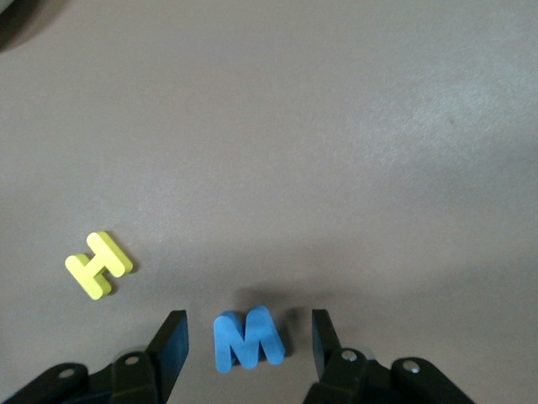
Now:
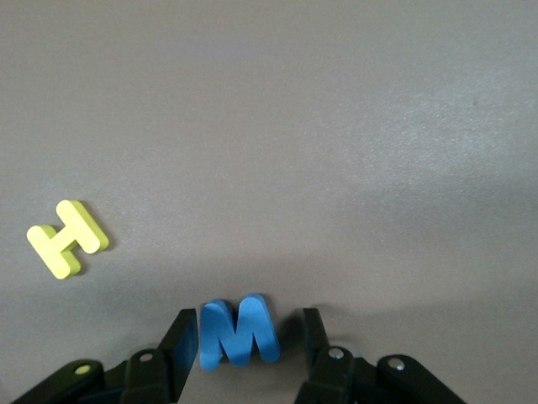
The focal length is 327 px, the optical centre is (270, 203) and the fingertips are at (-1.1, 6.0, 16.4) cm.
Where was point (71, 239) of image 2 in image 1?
[101, 265]
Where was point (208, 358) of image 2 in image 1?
[222, 363]
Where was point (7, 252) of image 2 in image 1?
[51, 277]
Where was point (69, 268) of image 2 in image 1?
[101, 289]
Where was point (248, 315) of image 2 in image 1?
[255, 323]
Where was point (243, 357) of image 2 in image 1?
[252, 360]
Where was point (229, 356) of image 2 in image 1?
[240, 360]
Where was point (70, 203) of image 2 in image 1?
[97, 234]
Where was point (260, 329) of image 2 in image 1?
[265, 335]
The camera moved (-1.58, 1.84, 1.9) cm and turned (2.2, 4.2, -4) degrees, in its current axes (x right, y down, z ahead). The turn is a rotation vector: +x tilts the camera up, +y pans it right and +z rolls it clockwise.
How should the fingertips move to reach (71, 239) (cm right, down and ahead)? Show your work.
In image 1: (101, 265)
Lens distortion: small
Corrected for the turn = (101, 265) rotated by (-2.2, -4.2, 4) degrees = (63, 268)
Disparity in y = 268 - 239 = 29 px
Pixels from centre = 268 - 203 = 65 px
Depth = (focal length * move down - pixels from centre * move ahead) / disparity = (327 * 1.84 - 65 * 1.9) / 29 = (601.68 - 123.5) / 29 = 478.18 / 29 = 16.5 cm
Right of the camera: about -10.2 cm
Down from the camera: about 1.8 cm
From the fingertips = (right, down, depth) - fingertips = (-10.2, 1.8, 16.5) - (-1.1, 6.0, 16.4) = (-9.1, -4.2, 0.1) cm
Between the fingers? no
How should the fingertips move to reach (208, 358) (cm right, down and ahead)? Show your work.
In image 1: (222, 363)
Lens distortion: small
Corrected for the turn = (222, 363) rotated by (-2.2, -4.2, 4) degrees = (184, 377)
Disparity in x = 184 - 208 = -24 px
Pixels from centre = 184 - 270 = -86 px
Depth = (focal length * move right - pixels from centre * move ahead) / disparity = (327 * (-1.58) - (-86) * 1.9) / (-24) = (-516.66 - (-163.4)) / (-24) = -353.26 / (-24) = 14.7 cm
Right of the camera = (x - centre x) * depth / focal length = (208 - 270) * 14.7 / 327 = -2.8 cm
Down from the camera = (y - centre y) * depth / focal length = (358 - 203) * 14.7 / 327 = 7.0 cm
From the fingertips = (right, down, depth) - fingertips = (-2.8, 7.0, 14.7) - (-1.1, 6.0, 16.4) = (-1.7, 1.0, -1.7) cm
Between the fingers? yes
